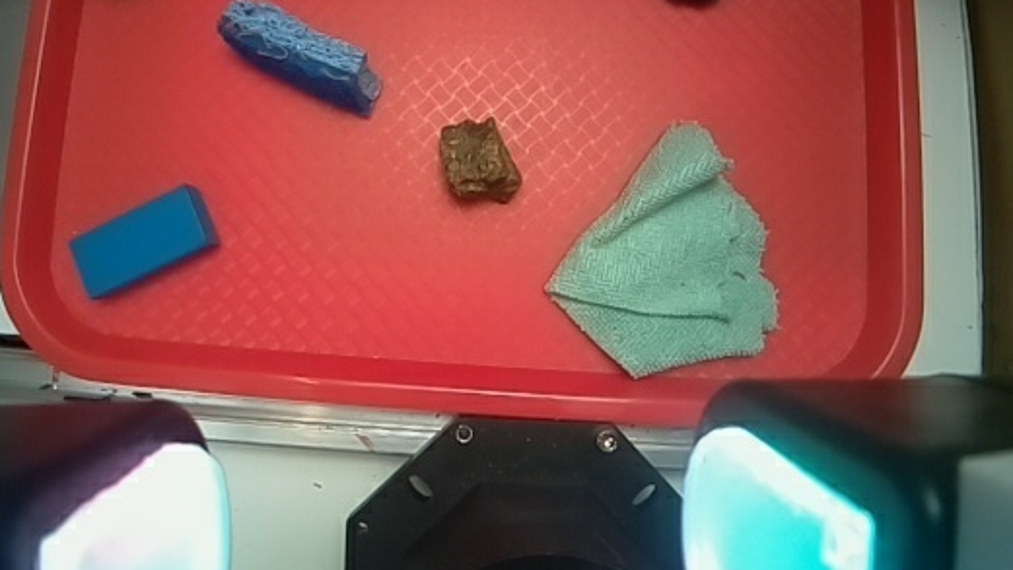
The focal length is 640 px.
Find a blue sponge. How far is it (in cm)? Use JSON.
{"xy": [302, 55], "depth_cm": 31.3}
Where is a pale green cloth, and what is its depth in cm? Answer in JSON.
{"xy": [669, 259], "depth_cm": 31.3}
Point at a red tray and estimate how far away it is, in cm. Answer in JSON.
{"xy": [426, 349], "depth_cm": 31.9}
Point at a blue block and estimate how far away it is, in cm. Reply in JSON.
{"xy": [140, 244], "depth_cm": 31.7}
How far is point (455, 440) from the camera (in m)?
0.298
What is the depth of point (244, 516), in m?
0.320
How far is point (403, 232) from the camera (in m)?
0.325
